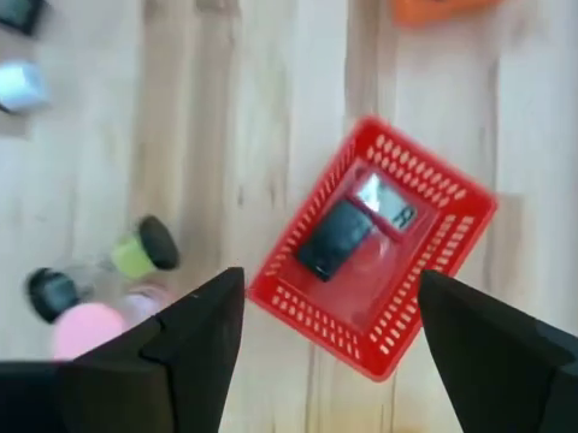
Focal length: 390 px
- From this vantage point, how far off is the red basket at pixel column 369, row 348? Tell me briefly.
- About 30cm from the camera.
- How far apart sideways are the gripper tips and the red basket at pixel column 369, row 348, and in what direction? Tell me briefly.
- Maybe 4cm to the right.
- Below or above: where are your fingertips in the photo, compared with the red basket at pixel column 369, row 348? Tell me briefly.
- The fingertips appear above the red basket at pixel column 369, row 348 in the photo.
